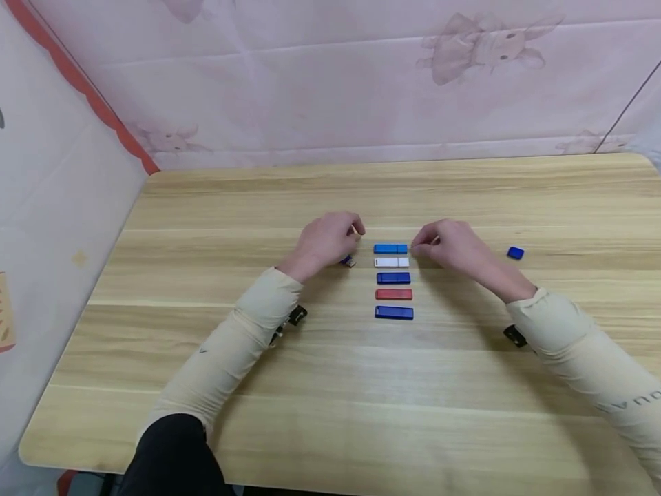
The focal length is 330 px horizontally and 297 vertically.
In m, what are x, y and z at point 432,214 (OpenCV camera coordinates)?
(0.182, -0.067, 0.598)

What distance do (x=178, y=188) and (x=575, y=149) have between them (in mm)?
787

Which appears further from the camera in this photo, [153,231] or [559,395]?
[153,231]

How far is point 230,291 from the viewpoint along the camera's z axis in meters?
0.565

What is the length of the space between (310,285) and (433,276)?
0.198 metres

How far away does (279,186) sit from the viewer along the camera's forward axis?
67.4cm

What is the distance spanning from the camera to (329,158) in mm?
694

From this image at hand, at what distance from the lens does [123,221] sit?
65.6 centimetres

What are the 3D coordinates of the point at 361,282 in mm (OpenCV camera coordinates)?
(50, 62, 538)

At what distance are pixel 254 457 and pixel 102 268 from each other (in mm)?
451

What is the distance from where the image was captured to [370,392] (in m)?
0.447

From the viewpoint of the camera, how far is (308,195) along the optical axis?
0.647 meters

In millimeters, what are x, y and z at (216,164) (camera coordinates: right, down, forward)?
(-248, -201, 711)

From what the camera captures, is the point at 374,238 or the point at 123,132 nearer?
the point at 374,238

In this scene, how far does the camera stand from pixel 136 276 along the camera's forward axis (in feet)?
1.909

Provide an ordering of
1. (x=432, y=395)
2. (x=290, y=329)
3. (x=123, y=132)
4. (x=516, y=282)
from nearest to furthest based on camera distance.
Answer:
1. (x=516, y=282)
2. (x=432, y=395)
3. (x=290, y=329)
4. (x=123, y=132)

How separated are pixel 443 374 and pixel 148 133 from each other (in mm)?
712

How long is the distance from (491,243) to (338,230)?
11.00 inches

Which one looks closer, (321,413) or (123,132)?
(321,413)

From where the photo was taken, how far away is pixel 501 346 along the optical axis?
464 mm

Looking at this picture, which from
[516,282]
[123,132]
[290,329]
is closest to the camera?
[516,282]

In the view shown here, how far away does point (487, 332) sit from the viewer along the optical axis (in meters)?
0.476

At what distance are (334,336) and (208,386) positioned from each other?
0.195m
